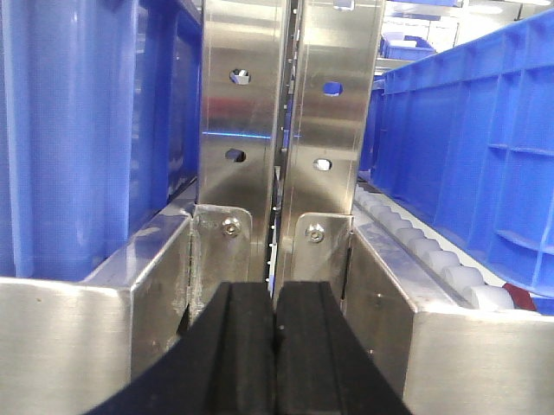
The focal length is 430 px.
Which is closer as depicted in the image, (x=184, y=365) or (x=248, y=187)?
(x=184, y=365)

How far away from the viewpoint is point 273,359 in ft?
0.270

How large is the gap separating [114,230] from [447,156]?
28.6 centimetres

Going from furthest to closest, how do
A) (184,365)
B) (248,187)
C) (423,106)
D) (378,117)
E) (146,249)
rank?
(378,117), (423,106), (248,187), (146,249), (184,365)

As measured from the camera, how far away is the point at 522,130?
10.21 inches

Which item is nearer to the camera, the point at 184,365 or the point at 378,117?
the point at 184,365

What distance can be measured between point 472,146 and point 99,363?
0.294 meters

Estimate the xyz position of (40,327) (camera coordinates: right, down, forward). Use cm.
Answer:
(-9.2, 5.6, 17.4)

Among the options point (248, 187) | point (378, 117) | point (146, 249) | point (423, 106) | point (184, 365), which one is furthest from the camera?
point (378, 117)

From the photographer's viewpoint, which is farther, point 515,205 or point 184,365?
point 515,205

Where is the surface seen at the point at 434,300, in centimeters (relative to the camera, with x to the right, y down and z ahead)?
(7.4, 5.0, 19.3)

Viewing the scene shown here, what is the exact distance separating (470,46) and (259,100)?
0.663ft

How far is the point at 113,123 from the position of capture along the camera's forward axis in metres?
0.223

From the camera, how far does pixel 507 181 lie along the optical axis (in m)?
0.260

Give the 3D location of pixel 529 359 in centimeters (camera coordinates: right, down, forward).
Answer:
(11.3, 7.4, 18.6)

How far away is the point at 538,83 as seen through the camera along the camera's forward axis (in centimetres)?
24.4

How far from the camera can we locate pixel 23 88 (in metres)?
0.184

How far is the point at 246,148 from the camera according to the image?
0.258m

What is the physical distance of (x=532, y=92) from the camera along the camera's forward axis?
0.248 metres

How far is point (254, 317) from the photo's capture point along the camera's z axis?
9.4 centimetres

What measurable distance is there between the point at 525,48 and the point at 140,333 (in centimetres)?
27.4

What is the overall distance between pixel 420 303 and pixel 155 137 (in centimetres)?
21.4
